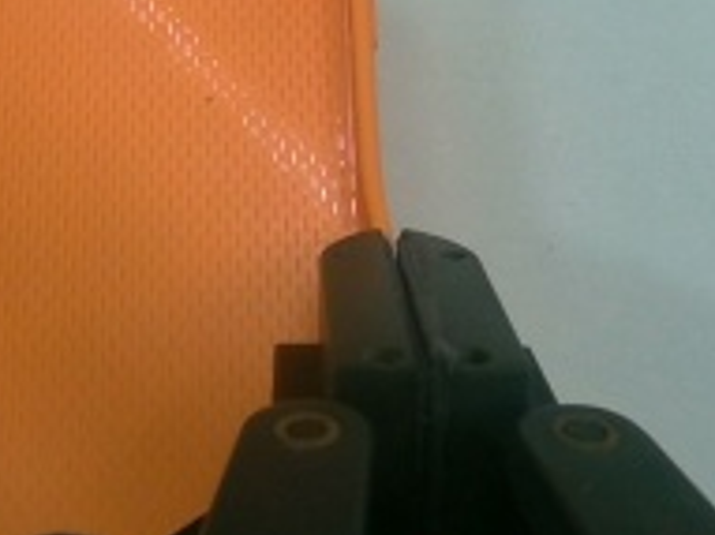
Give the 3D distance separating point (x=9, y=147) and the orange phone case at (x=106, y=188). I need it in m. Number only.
0.019

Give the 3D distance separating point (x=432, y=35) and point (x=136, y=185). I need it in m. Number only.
0.063

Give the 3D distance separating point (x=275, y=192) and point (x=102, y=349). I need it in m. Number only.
0.036

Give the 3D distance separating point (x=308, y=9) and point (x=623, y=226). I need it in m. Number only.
0.066

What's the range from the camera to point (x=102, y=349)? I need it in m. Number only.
0.122

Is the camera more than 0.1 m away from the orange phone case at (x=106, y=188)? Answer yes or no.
yes

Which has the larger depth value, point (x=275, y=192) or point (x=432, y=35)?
point (x=432, y=35)

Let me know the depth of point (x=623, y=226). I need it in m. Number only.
0.143

